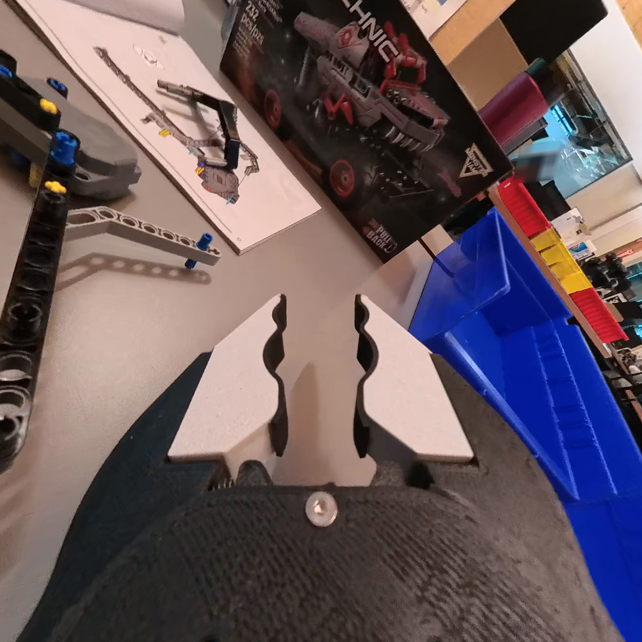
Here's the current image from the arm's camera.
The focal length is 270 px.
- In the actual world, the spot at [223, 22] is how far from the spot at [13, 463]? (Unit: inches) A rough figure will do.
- Somewhere around 17 inches.
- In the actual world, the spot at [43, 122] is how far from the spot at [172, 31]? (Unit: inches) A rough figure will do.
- Somewhere around 9 inches.
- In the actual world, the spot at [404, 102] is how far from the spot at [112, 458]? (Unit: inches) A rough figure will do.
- Somewhere around 12 inches.
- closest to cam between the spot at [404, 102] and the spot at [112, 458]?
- That would be the spot at [112, 458].
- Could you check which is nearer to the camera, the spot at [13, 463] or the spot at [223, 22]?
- the spot at [13, 463]
